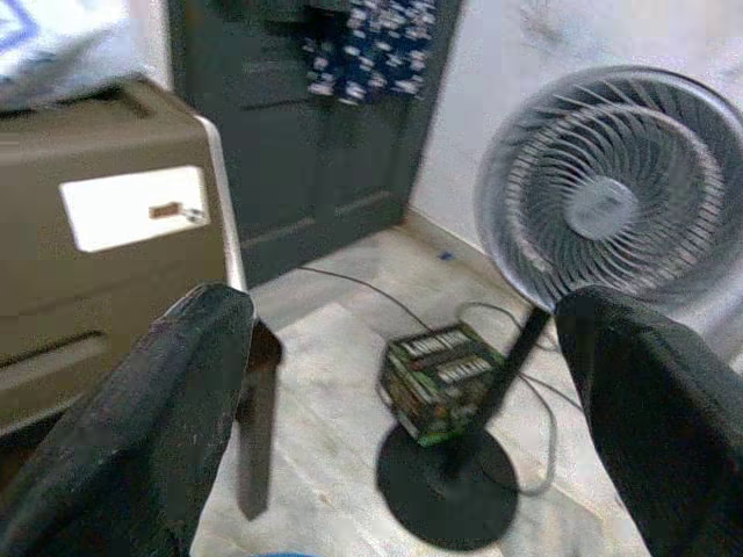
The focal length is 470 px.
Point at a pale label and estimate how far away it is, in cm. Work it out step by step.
Location: (134, 208)
Endpoints: (68, 219), (205, 196)
Size in the image = √((205 - 68)² + (219 - 196)²) = 139 px
Physical size ≈ 10.0 cm
Depth = focal length · physical size / size in the image = 470 · 10.0 / 139 = 33.8 cm
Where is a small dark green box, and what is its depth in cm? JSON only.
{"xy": [440, 378], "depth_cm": 93.6}
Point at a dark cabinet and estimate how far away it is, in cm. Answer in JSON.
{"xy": [324, 116], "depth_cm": 112.5}
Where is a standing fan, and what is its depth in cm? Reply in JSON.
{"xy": [603, 208], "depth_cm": 46.0}
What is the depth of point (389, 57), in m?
1.07
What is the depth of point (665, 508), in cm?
6.8
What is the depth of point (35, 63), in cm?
36.1
